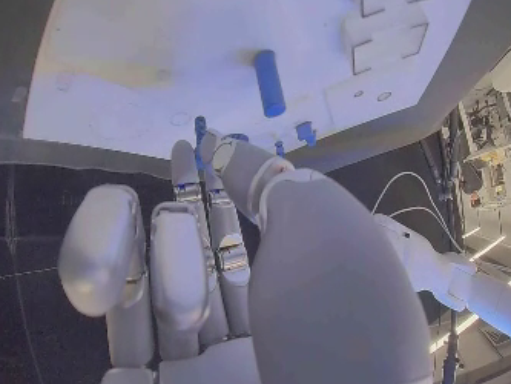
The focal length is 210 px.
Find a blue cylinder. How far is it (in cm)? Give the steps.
Location: (269, 83)
Opposite edges: (262, 50), (276, 115)
Apparent size = √((276 - 262)² + (115 - 50)²) = 66 px
True size ≈ 4.3 cm
Depth = focal length · true size / apparent size = 210 · 4.3 / 66 = 13.7 cm
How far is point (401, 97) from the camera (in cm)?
26.1
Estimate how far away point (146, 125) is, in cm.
18.7
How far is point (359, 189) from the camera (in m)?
0.712
